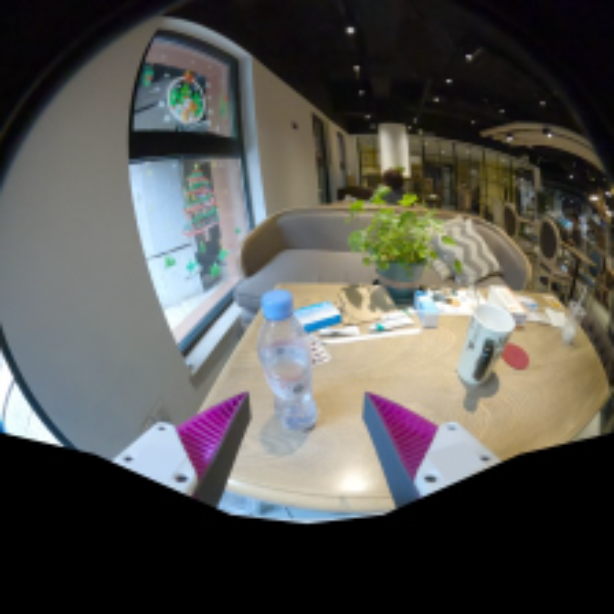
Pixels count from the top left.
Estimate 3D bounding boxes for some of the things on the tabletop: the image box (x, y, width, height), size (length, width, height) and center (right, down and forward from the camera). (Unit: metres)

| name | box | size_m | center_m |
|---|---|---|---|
| clear plastic water bottle | [258, 291, 60, 139] | [0.057, 0.032, 0.218] | [-0.021, 0.090, 0.288] |

